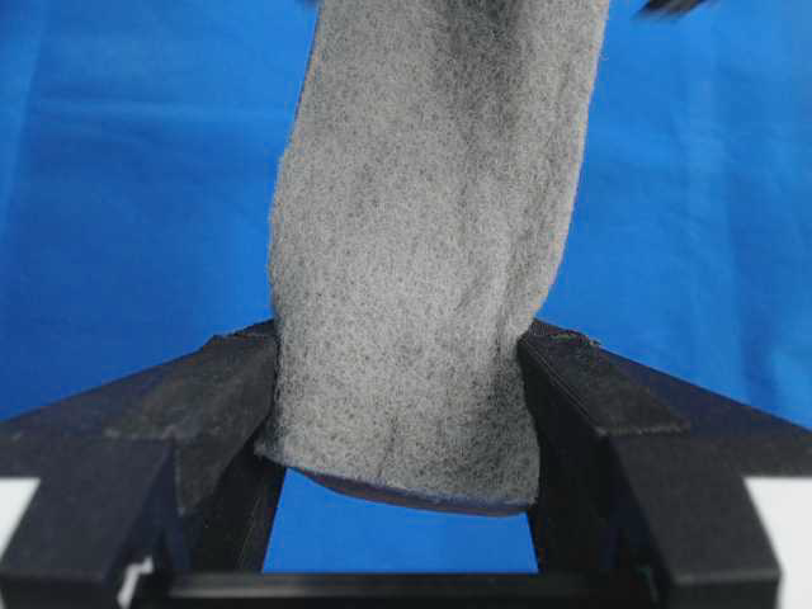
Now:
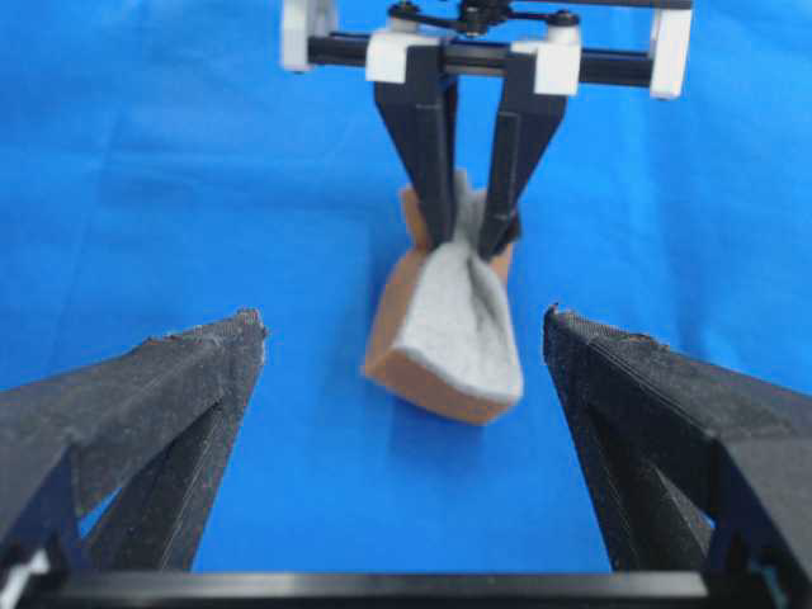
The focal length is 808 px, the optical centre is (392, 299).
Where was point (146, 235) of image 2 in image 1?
[78, 212]
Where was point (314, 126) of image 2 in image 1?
[288, 60]
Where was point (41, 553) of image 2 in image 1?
on the gripper
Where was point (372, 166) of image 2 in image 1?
hidden
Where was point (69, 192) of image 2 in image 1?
out of view
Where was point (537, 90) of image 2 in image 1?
moved
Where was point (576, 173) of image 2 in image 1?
[624, 132]
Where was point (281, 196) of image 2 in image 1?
[247, 159]
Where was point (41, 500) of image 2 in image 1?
on the gripper
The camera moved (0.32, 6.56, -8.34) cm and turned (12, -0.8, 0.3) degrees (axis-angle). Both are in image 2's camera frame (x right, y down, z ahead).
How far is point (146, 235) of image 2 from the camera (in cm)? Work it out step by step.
Same point in image 1: (78, 212)
Lens distortion: small
Without the rotation = (78, 212) rotated by (-12, 0.8, -0.3) degrees = (91, 383)
Shift in y = 383 − 235 = 148 px
Pixels from centre = 383 − 299 = 84 px
Depth = (focal length × move down − pixels from centre × move ahead) / shift = (808 × 6.56 − 84 × (-8.34)) / 148 = (5300.48 − (-700.56)) / 148 = 6001.04 / 148 = 40.5 cm
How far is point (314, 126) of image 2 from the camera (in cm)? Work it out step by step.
Same point in image 1: (288, 60)
Lens distortion: small
Without the rotation = (288, 60) rotated by (-12, 0.8, -0.3) degrees = (302, 236)
Shift in y = 236 − 126 = 110 px
Pixels from centre = 236 − 299 = -63 px
Depth = (focal length × move down − pixels from centre × move ahead) / shift = (808 × 6.56 − (-63) × (-8.34)) / 110 = (5300.48 − 525.42) / 110 = 4775.06 / 110 = 43.4 cm
